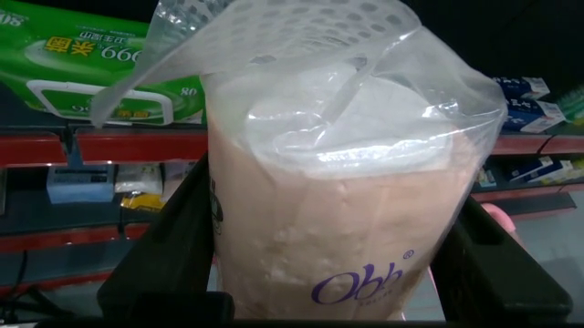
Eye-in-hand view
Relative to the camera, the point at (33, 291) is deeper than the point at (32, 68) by sixty-four centimetres.
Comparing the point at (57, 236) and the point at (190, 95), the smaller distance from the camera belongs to the point at (190, 95).
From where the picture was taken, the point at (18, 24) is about twenty-six centimetres away.
